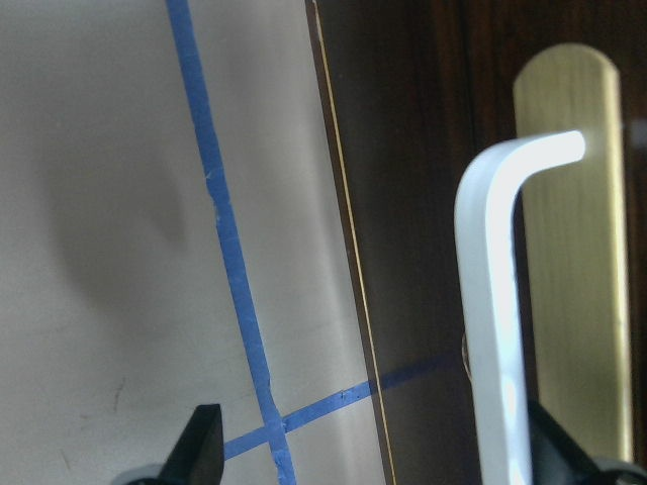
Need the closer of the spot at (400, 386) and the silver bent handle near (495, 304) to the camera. The silver bent handle near (495, 304).
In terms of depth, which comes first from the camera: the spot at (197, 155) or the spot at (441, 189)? The spot at (441, 189).
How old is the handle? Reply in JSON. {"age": null, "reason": "can't tell from the photo"}
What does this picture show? A close-up of a pale bent handle on a brass-coloured plate fixed to a dark brown panel, beside a light grey surface marked with blue tape, with dark gripper fingers at the bottom edge.
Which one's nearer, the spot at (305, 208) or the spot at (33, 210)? The spot at (33, 210).
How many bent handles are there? Just one.
